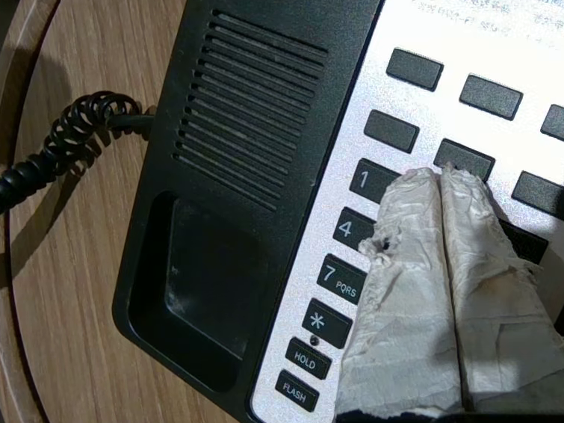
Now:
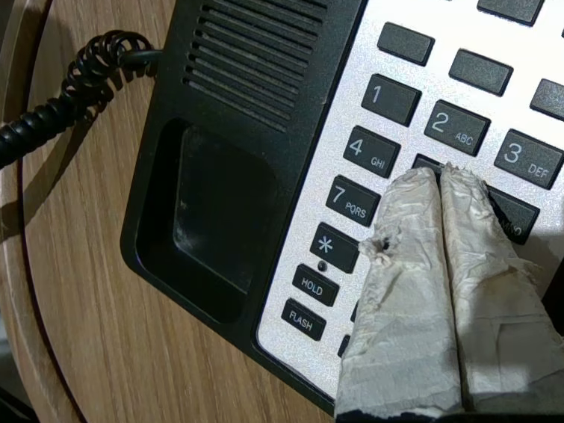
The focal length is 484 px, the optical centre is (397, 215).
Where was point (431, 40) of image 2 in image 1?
[416, 129]
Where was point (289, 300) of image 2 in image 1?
[283, 372]
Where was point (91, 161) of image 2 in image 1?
[79, 217]
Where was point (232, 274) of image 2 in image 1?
[226, 340]
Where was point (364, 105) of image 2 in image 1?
[352, 188]
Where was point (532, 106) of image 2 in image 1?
[514, 199]
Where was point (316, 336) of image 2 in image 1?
[309, 407]
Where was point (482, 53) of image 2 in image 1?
[465, 145]
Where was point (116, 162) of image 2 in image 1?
[106, 220]
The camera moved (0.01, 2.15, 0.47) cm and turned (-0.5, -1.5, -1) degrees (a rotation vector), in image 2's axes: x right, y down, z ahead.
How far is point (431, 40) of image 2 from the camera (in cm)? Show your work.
Same point in image 1: (416, 129)
Lens distortion: small
Without the rotation = (416, 129) rotated by (0.5, 1.5, 1) degrees = (430, 125)
Shift in y = 125 - 40 = 85 px
Pixels from centre = 125 - 215 = -90 px
Depth = (focal length · move down - pixels from centre · move ahead) / shift = (484 · 2.15 - (-90) · 0.47) / 85 = (1040.6 - (-42.3)) / 85 = 1082.9 / 85 = 12.7 cm
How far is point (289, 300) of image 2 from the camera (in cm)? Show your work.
Same point in image 1: (283, 372)
Lens distortion: small
Without the rotation = (283, 372) rotated by (0.5, 1.5, 1) degrees = (294, 365)
Shift in y = 365 - 300 = 65 px
Pixels from centre = 365 - 215 = 150 px
Depth = (focal length · move down - pixels from centre · move ahead) / shift = (484 · 2.15 - 150 · 0.47) / 65 = (1040.6 - 70.5) / 65 = 970.1 / 65 = 14.9 cm
